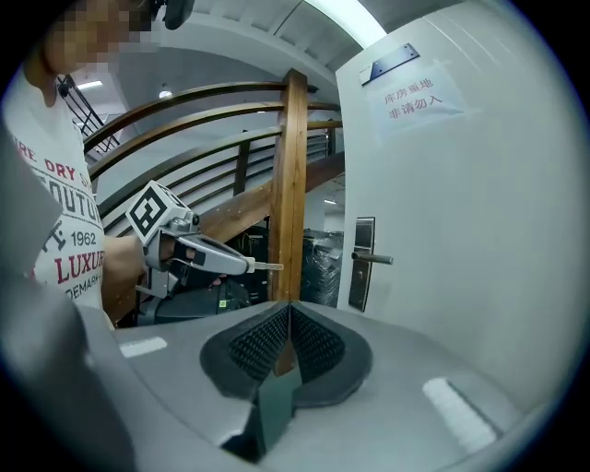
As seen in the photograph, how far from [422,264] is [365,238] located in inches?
7.84

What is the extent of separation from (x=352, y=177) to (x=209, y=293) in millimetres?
946

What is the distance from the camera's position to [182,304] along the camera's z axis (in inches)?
21.32

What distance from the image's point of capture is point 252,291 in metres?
1.31

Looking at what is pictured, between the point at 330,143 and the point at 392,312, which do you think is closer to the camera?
the point at 392,312

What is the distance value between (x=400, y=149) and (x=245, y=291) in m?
1.14

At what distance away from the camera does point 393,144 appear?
355 millimetres

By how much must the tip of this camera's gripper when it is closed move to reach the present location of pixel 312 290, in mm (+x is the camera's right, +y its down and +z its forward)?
(176, 476, 1154)

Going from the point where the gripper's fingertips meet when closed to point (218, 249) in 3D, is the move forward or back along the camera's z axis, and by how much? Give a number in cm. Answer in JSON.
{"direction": "forward", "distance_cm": 8.8}

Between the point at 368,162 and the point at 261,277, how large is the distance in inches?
50.78

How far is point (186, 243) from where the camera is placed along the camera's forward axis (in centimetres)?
15.8

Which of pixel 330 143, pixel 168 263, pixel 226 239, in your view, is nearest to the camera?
pixel 168 263

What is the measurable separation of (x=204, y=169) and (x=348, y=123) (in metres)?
1.96

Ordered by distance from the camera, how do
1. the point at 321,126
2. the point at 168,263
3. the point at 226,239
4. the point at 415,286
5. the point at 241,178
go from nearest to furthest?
the point at 168,263, the point at 415,286, the point at 226,239, the point at 321,126, the point at 241,178

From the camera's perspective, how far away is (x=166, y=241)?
0.15 metres

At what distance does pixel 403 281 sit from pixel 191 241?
1.683 feet

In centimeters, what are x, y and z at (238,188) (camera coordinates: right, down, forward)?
(-84.3, -70.2, 196.3)

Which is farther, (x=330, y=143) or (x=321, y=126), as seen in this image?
(x=330, y=143)

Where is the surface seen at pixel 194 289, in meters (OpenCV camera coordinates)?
(-0.597, 0.331, 0.705)

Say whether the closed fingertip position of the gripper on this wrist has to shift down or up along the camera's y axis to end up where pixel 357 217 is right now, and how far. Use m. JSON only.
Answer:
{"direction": "up", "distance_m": 0.120}

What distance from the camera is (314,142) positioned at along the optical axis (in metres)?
2.64

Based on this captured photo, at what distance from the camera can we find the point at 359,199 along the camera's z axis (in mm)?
483

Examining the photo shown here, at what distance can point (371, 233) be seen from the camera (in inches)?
17.22

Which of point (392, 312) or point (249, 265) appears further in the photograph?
point (392, 312)

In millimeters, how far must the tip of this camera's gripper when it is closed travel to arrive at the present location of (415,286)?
414

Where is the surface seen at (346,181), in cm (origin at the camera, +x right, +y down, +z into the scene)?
(21.5, -22.3, 53.6)

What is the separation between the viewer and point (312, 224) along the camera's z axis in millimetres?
3025
